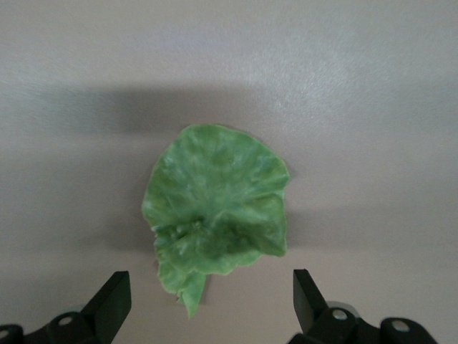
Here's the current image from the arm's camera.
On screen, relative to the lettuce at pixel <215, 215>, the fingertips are lower.
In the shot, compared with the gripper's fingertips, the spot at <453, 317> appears lower.
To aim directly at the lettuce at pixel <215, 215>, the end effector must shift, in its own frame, up.
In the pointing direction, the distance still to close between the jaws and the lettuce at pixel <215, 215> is 4.8 centimeters.
